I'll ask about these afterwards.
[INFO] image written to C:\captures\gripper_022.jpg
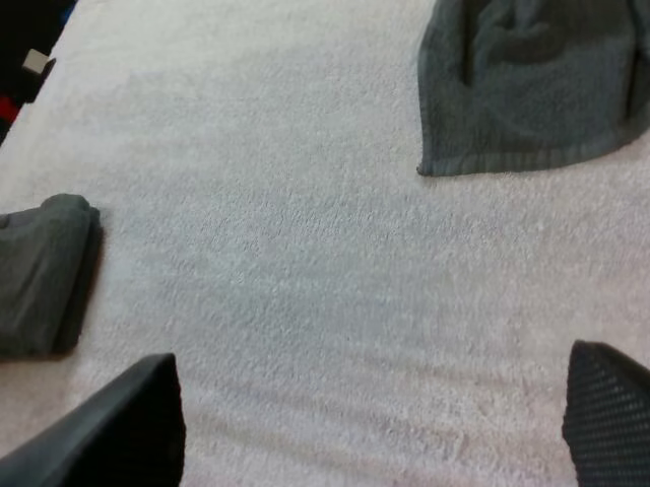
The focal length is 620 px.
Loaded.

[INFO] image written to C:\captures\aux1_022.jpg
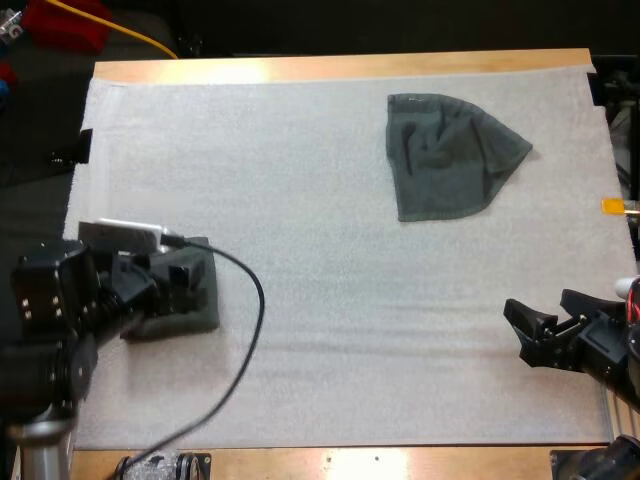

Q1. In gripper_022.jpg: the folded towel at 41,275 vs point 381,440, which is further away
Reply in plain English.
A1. Between the folded towel at 41,275 and point 381,440, the object deeper in the scene is the folded towel at 41,275.

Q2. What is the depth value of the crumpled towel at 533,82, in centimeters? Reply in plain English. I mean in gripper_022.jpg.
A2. Along the camera's viewing axis, the crumpled towel at 533,82 is 47.2 cm out.

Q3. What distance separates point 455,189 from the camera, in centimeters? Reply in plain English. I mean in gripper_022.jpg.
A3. From the lens, point 455,189 is about 46.8 cm away.

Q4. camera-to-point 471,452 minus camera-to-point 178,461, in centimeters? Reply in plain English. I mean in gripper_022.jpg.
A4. The difference in camera distance, point 471,452 minus point 178,461, is 27.3 cm.

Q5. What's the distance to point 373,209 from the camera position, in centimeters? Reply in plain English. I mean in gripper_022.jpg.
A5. The camera depth at point 373,209 is 49.3 cm.

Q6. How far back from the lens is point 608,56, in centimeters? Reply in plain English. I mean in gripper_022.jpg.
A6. The distance between the lens and point 608,56 is 44.0 cm.

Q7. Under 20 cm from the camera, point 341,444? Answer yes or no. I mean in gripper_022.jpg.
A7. No

